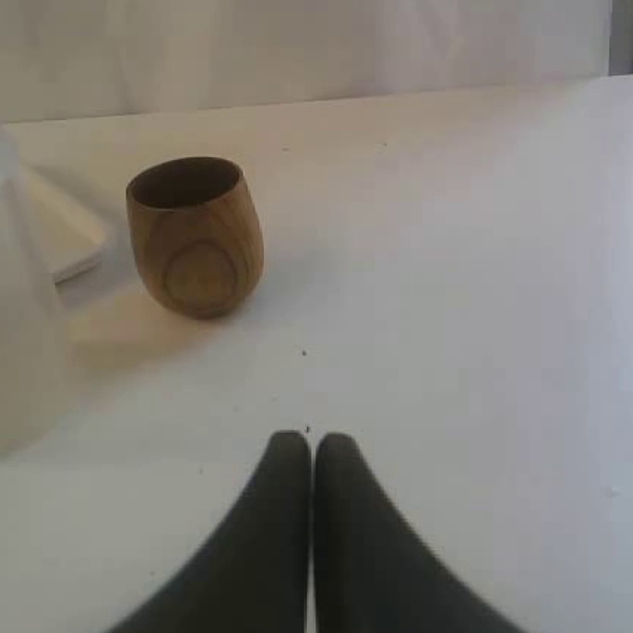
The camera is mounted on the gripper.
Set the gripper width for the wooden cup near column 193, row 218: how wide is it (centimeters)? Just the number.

8

